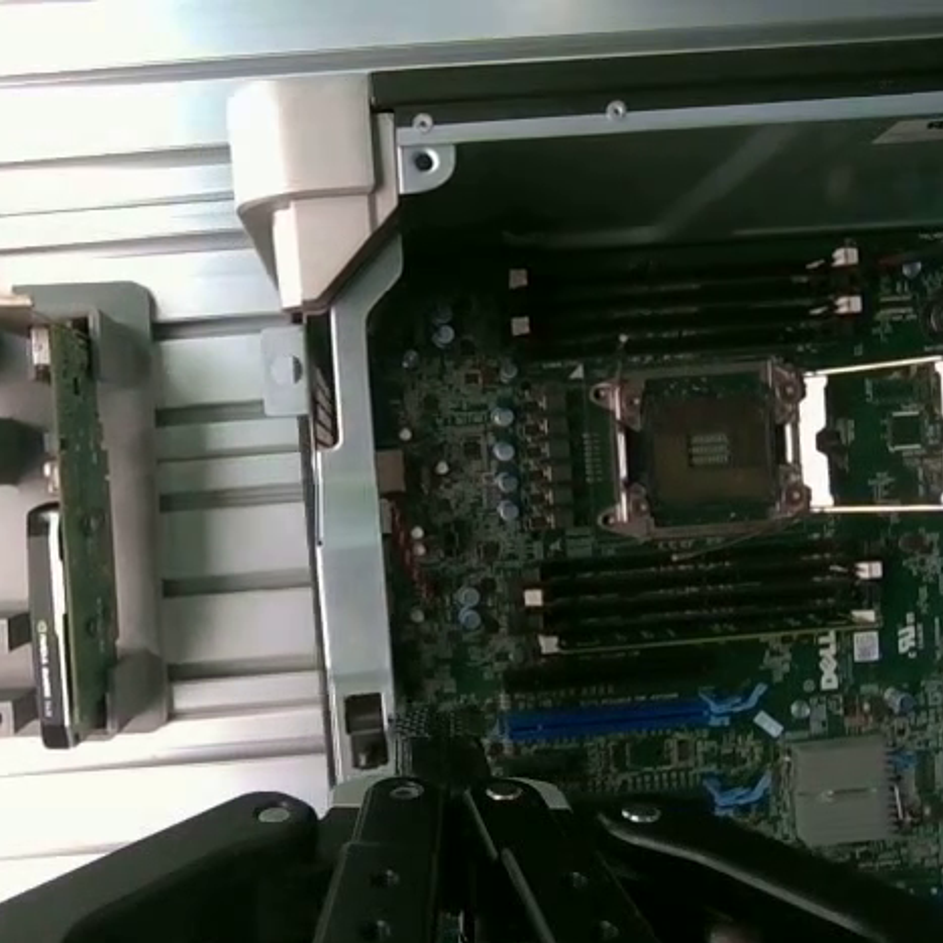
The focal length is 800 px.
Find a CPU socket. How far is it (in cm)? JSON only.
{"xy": [703, 435], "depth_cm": 35.2}
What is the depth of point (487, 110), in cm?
20.1
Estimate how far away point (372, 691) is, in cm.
20.4
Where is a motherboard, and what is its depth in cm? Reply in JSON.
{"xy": [703, 499], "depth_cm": 35.2}
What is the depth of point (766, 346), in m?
0.352
